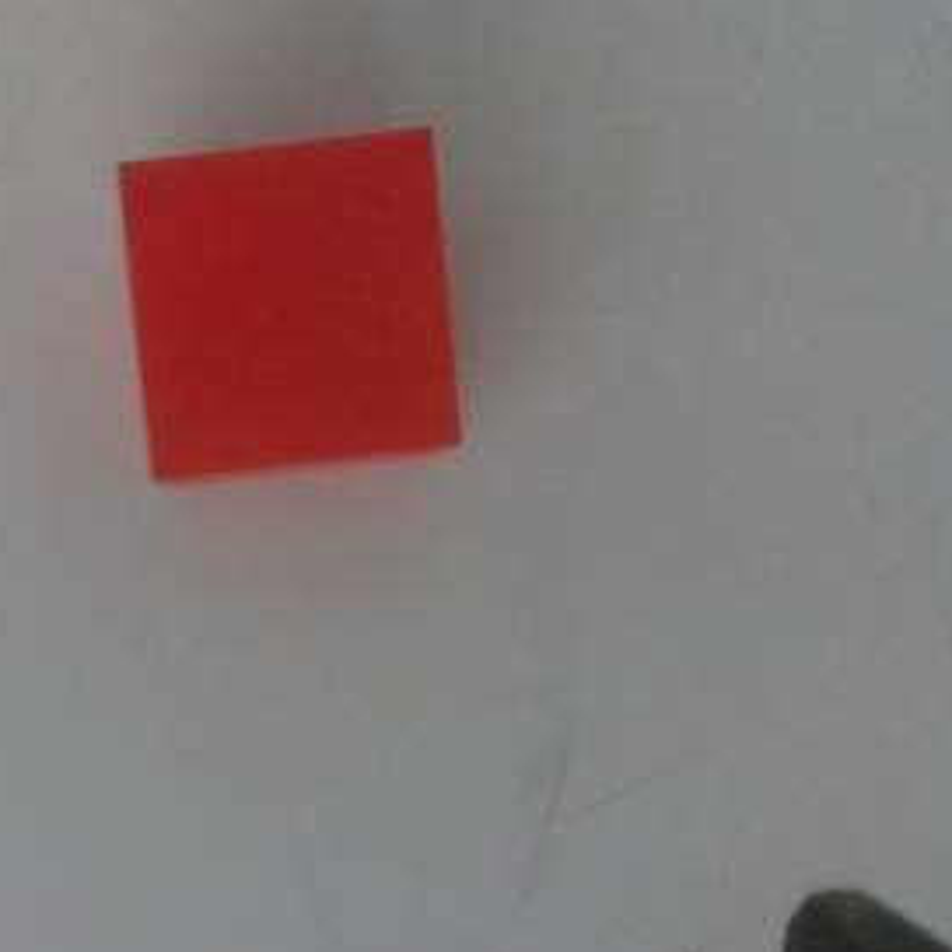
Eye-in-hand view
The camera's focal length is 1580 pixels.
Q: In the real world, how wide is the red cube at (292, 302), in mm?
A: 48 mm
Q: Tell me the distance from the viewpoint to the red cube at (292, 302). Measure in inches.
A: 9.5 in
